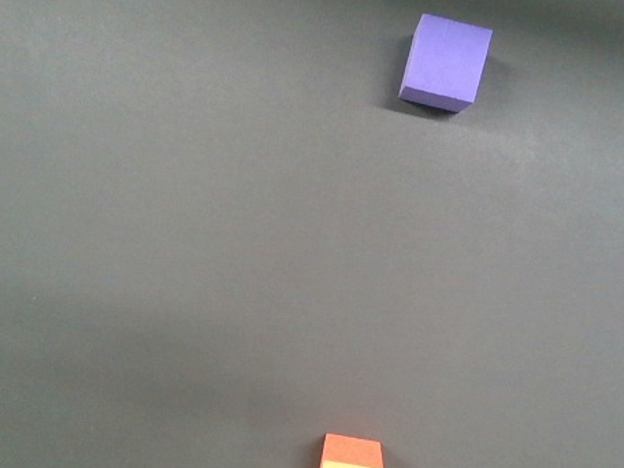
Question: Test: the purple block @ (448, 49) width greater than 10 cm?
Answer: no

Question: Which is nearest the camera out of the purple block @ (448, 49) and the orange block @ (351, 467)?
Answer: the purple block

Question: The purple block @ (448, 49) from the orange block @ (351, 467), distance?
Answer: 15.4 in

